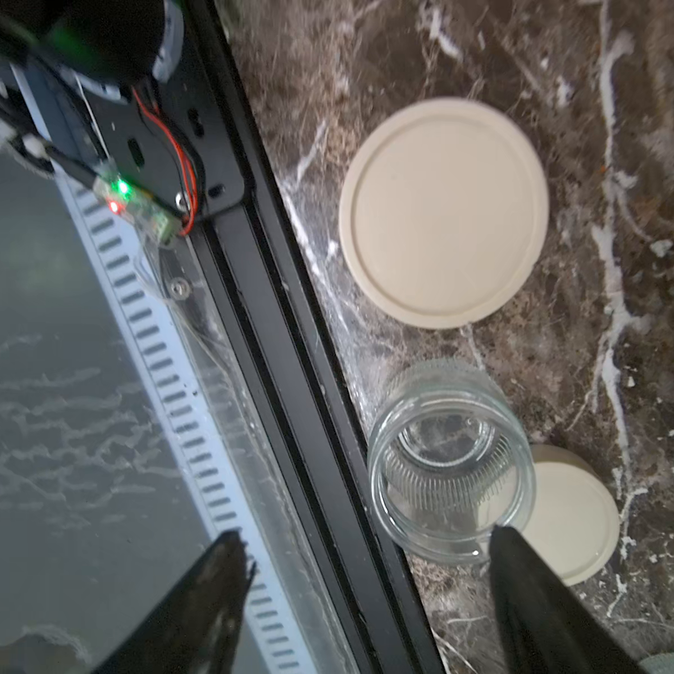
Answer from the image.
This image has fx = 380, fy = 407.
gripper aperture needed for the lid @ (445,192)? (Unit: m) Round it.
around 0.08 meters

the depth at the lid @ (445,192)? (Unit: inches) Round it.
around 6 inches

